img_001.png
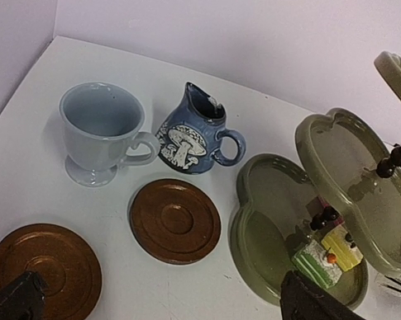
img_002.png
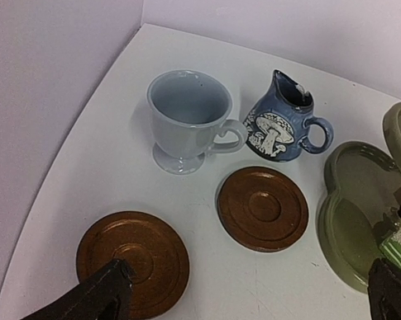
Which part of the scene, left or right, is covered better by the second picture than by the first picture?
left
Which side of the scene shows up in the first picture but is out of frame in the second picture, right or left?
right
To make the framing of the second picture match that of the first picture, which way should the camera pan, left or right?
right
